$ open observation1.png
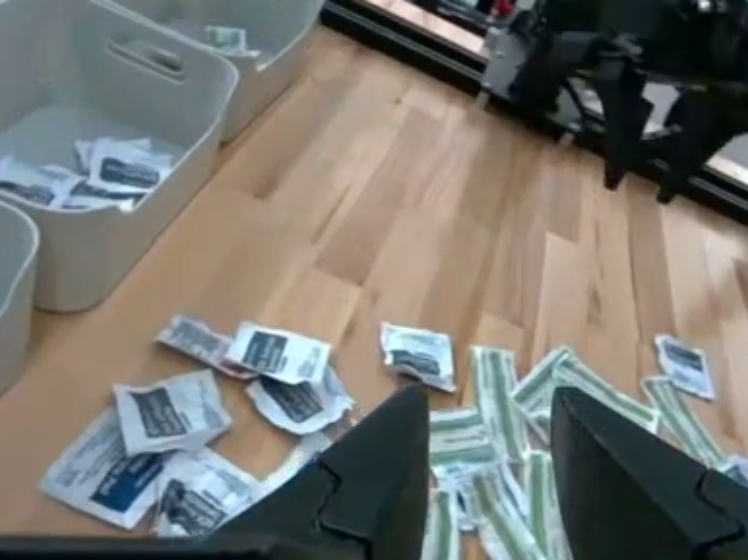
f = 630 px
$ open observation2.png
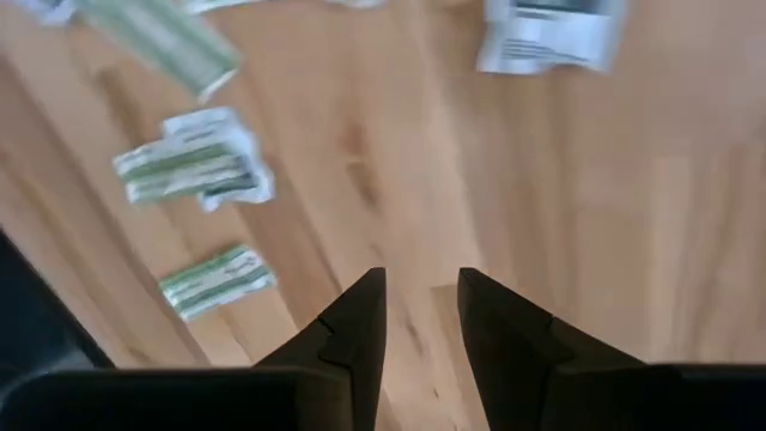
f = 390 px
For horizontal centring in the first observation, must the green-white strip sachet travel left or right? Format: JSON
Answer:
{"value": "left"}
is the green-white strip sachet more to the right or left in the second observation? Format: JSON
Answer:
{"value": "left"}
